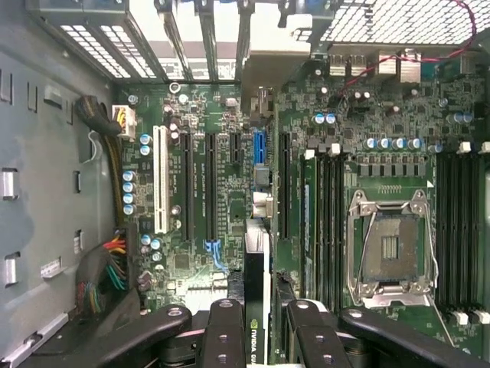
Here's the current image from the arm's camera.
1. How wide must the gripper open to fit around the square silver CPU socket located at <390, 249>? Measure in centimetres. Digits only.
7.8
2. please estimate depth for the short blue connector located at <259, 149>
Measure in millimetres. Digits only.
249
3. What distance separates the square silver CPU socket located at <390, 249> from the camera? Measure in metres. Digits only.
0.265
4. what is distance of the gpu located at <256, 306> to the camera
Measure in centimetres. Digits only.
12.8
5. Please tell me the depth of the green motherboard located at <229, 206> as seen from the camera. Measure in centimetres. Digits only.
25.7
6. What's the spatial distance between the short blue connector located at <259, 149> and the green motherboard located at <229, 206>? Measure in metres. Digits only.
0.054
